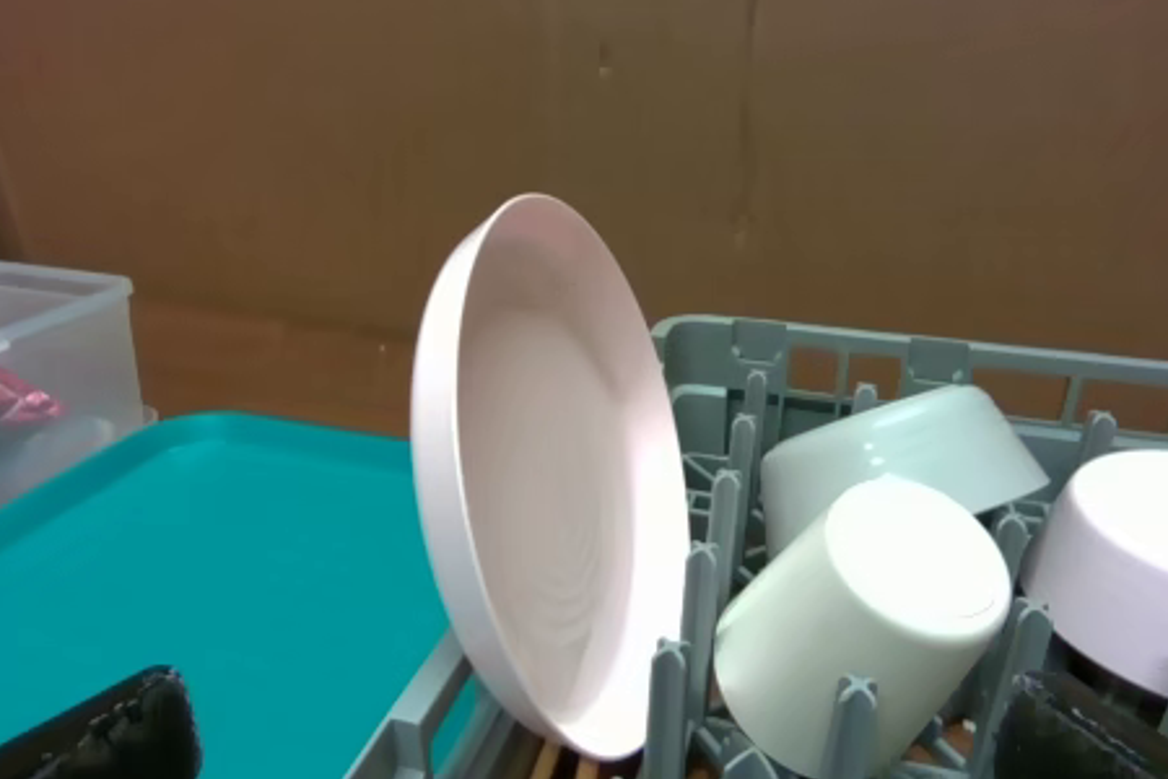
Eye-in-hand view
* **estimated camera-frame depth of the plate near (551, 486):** 11.9 inches
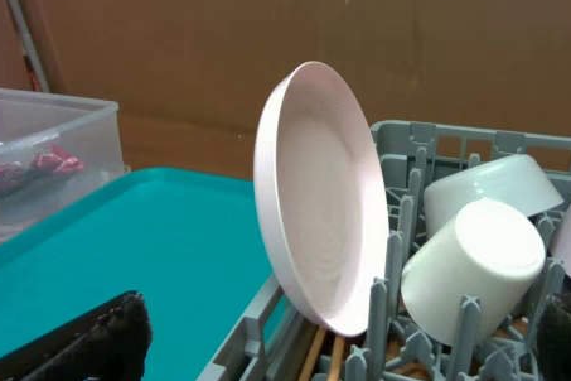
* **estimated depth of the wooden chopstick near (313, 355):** 10.5 inches
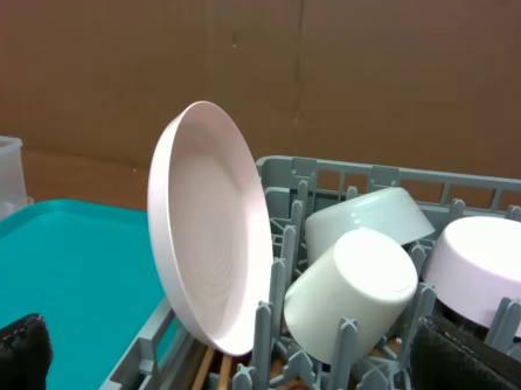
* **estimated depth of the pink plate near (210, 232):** 11.9 inches
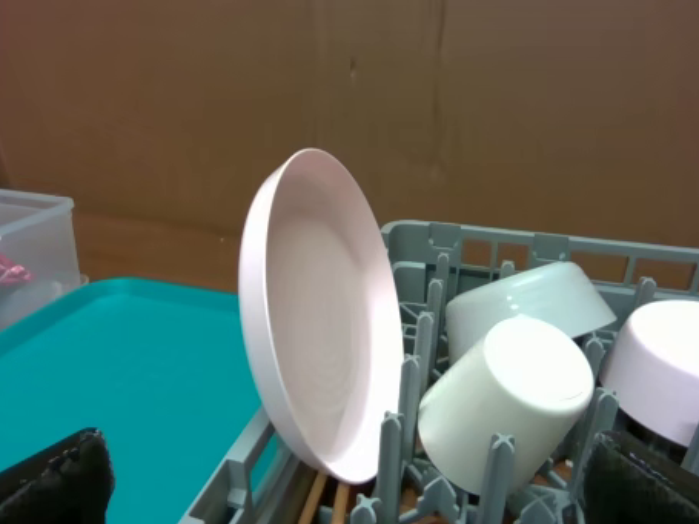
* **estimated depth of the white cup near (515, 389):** 9.0 inches
